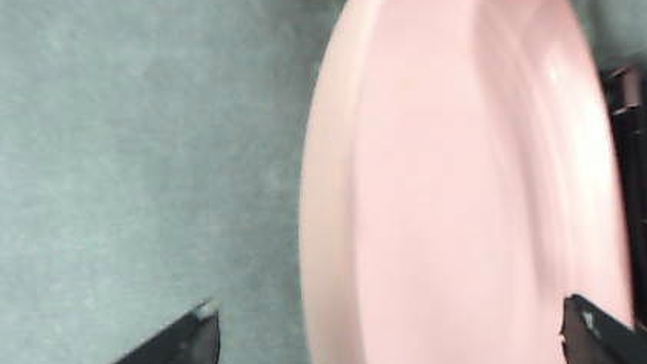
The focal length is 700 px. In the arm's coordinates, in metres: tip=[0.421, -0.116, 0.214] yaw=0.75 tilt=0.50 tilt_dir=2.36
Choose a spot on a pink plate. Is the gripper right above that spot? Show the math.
Pink plate: at (461, 205)
Spot straight below the gripper: (402, 296)
Gap right in the image ≈ 0.020 m
Gap up in the image ≈ 0.028 m
Image right, in the arm's axes = (cos(yaw), sin(yaw)) = (cos(0.75), sin(0.75)) = (0.732, 0.682)
Image up, in the arm's axes = (-sin(yaw), cos(yaw)) = (-0.682, 0.732)
Move = gap right × image right + gap up × image up = 0.020 × (0.732, 0.682) + 0.028 × (-0.682, 0.732) = (-0.004, 0.034) m
Goal = tip + move = (0.421, -0.116) + (-0.004, 0.034) = (0.417, -0.082) m
Length of the move = √((-0.004)² + 0.034²) = 0.034 m
Lined up (within 0.02 m)? 0.034 ≥ 0.02, so no
